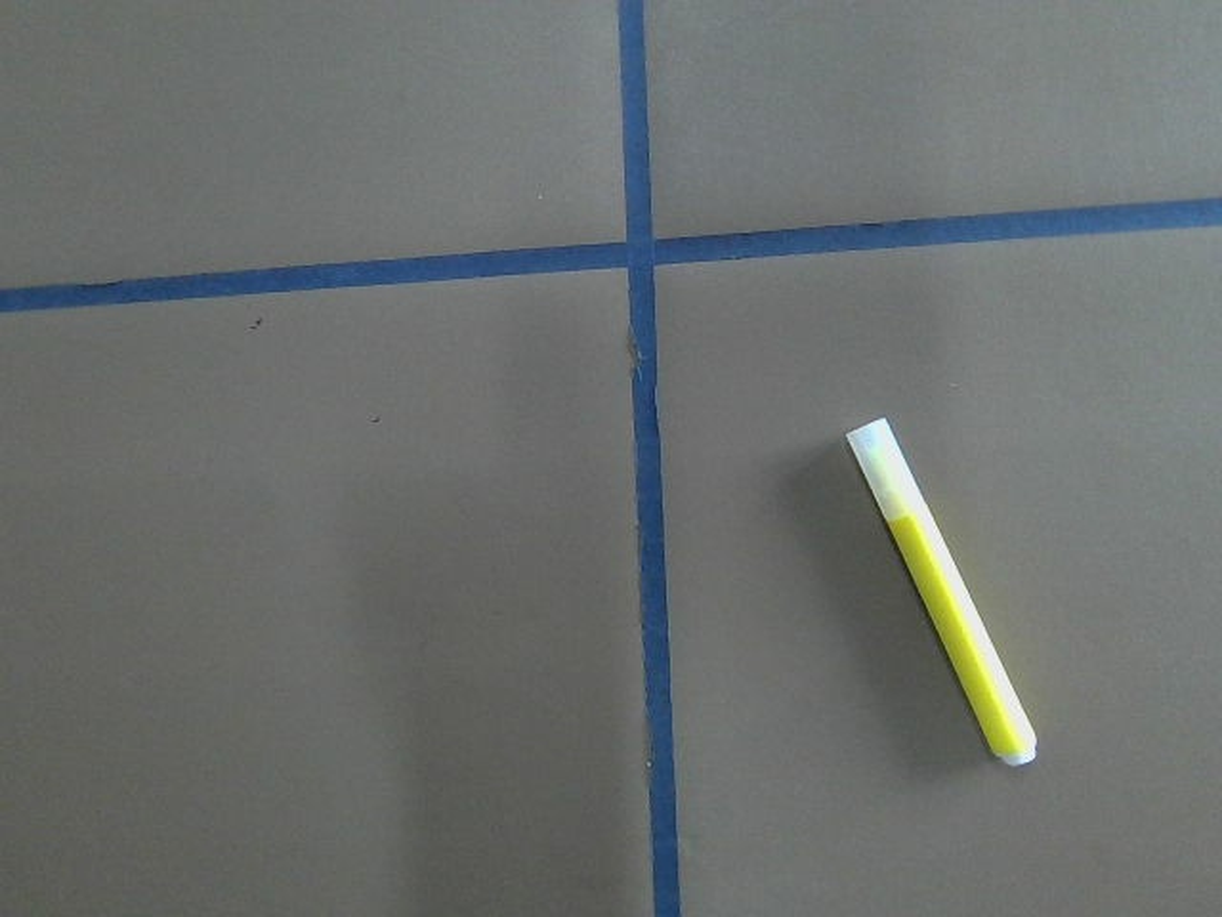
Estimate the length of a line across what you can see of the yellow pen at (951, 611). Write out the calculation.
Physical size ~ 13.2 cm
Edges: (865, 427), (1022, 762)
Size in pixels = sqrt((1022 - 865)**2 + (762 - 427)**2) = 370 px
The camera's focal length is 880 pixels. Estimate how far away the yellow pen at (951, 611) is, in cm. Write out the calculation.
Depth = focal length * physical size / size in pixels = 880 * 13.2 / 370 = 31.4 cm
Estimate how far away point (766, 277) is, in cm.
34.1
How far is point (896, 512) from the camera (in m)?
0.322
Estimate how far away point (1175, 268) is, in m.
0.325
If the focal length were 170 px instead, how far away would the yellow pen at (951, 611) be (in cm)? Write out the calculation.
Depth = focal length * physical size / size in pixels = 170 * 13.2 / 370 = 6.1 cm
